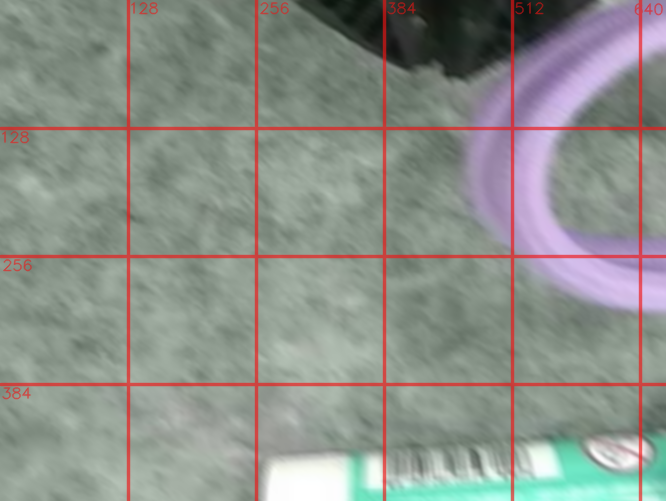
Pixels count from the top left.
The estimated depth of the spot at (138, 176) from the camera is 13.7 centimeters.
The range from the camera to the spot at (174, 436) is 14.4 centimeters.
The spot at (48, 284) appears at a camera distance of 14.1 centimeters.
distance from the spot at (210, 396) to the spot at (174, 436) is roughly 0.9 centimeters
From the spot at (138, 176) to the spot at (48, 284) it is 2.2 centimeters.
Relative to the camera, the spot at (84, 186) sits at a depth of 13.8 centimeters.
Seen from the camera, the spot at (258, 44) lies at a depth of 13.3 centimeters.
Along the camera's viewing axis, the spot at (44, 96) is 13.6 centimeters out.
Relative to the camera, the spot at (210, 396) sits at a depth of 14.3 centimeters.
